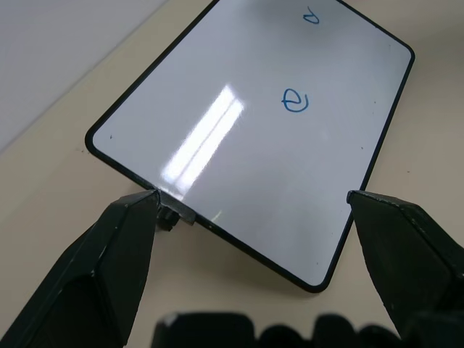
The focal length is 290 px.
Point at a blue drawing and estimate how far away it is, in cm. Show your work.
Position in the image: (286, 101)
Endpoints: (284, 97), (307, 106)
Apparent span = sqrt((307 - 284)^2 + (106 - 97)^2) = 25 px
Physical span: about 2.1 cm
Distance = focal length * physical span / apparent span = 290 * 2.1 / 25 = 24.4 cm
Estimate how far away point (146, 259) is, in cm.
8.7
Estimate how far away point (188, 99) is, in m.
0.199
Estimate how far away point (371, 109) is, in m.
0.245
